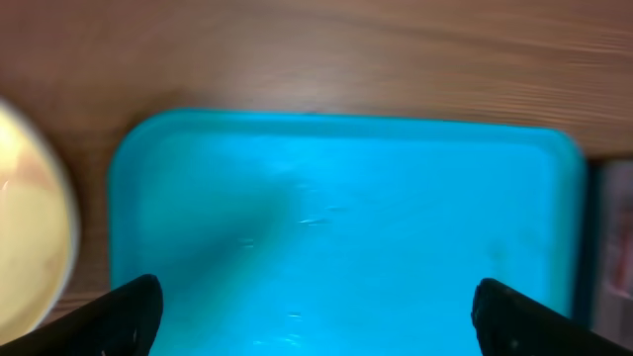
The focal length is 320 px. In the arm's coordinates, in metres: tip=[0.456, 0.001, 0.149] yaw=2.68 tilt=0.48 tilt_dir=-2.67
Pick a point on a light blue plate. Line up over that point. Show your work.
Light blue plate: pixel (319, 226)
Where the gripper would land: (257, 208)
Error right in the picture ≈ 0.049 m
Error up in the picture ≈ -0.017 m
Picture right, in the arm's axes = (cos(yaw), sin(yaw)) = (cos(2.68), sin(2.68)) = (-0.895, 0.445)
Picture up, in the arm's axes = (-sin(yaw), cos(yaw)) = (-0.445, -0.895)
Move = error right × picture right + error up × picture up = 0.049 × (-0.895, 0.445) + (-0.017) × (-0.445, -0.895) = (-0.036, 0.037) m
New position = tip + move = (0.456, 0.001) + (-0.036, 0.037) = (0.420, 0.038) m
Length of the move = √((-0.036)² + 0.037²) = 0.052 m
Lined up to begin with (within 0.02 m)? 0.052 ≥ 0.02, so no
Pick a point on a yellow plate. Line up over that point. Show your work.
Yellow plate: pixel (38, 206)
Where the gripper would land: (257, 208)
Error right in the picture ≈ -0.133 m
Error up in the picture ≈ 0.007 m
Picture right, in the arm's axes = (cos(yaw), sin(yaw)) = (cos(2.68), sin(2.68)) = (-0.895, 0.445)
Picture up, in the arm's axes = (-sin(yaw), cos(yaw)) = (-0.445, -0.895)
Move = error right × picture right + error up × picture up = -0.133 × (-0.895, 0.445) + 0.007 × (-0.445, -0.895) = (0.116, -0.065) m
New position = tip + move = (0.456, 0.001) + (0.116, -0.065) = (0.572, -0.064) m
Length of the move = √(0.116² + (-0.065)²) = 0.133 m
Lined up to begin with (within 0.02 m)? 0.133 ≥ 0.02, so no
